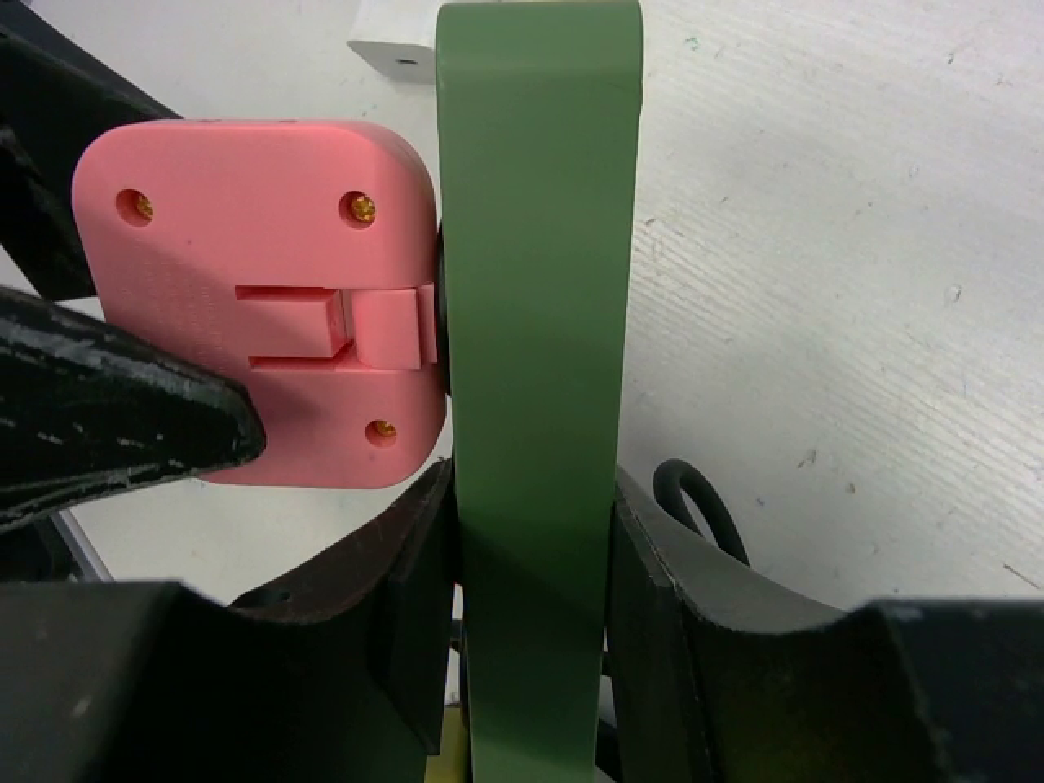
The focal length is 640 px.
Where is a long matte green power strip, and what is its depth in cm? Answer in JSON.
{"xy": [539, 77], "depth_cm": 8.4}
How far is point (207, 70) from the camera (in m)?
0.372
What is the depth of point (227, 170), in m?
0.096
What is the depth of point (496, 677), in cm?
13.2
